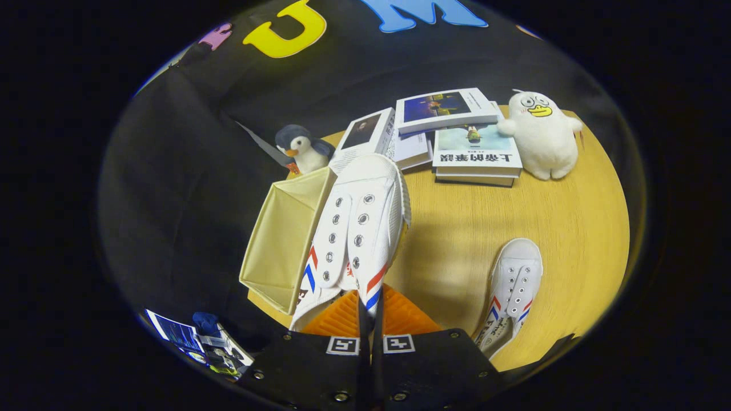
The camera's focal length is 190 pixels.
Let me know the depth of the point at x=332, y=326. (Unit: metres) Number only.
Answer: 0.082
I'm trying to figure out how much farther back the point at x=297, y=182 is than the point at x=437, y=164. Any idea, in metres? Number only.
Answer: 0.049
Tell me how far into the scene the point at x=472, y=170 sits, measured from the camera. (Unit: metres) Number only.
Answer: 0.300
Figure out whether the point at x=515, y=261 or the point at x=296, y=223 is nearer the camera.
Answer: point at x=515, y=261
